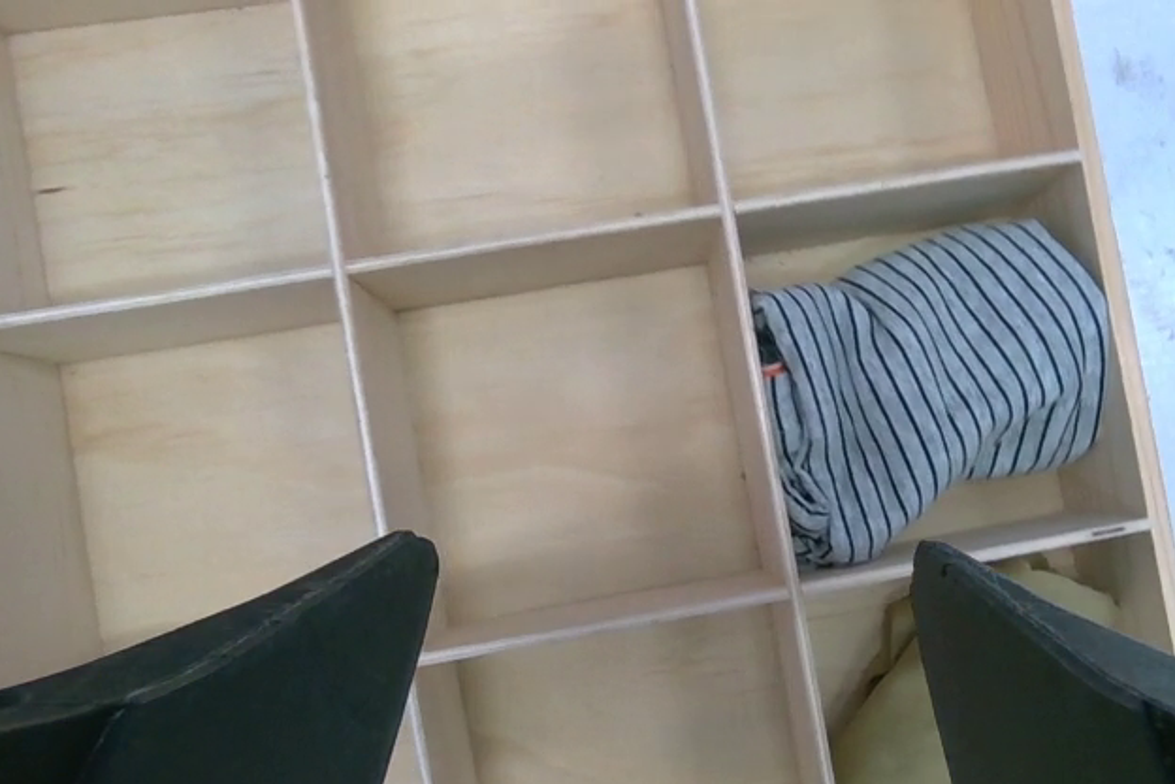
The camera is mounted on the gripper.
### What distance is the wooden tray from the camera at?
(1) 14.4 centimeters
(2) 22.8 centimeters
(3) 9.1 centimeters
(4) 35.9 centimeters
(2)

### Measured side to side, is the grey-blue striped cloth roll larger than 7 centimeters?
(1) Yes
(2) No
(1)

### I want to know how far the grey-blue striped cloth roll is from the camera.
(1) 5.5 centimeters
(2) 49.4 centimeters
(3) 11.4 centimeters
(4) 23.7 centimeters
(4)

### Please compute the straight-line distance between the wooden tray near (343,245) and the grey-blue striped cloth roll near (931,357).
(1) 34.2 centimeters
(2) 68.5 centimeters
(3) 8.5 centimeters
(4) 17.0 centimeters
(4)

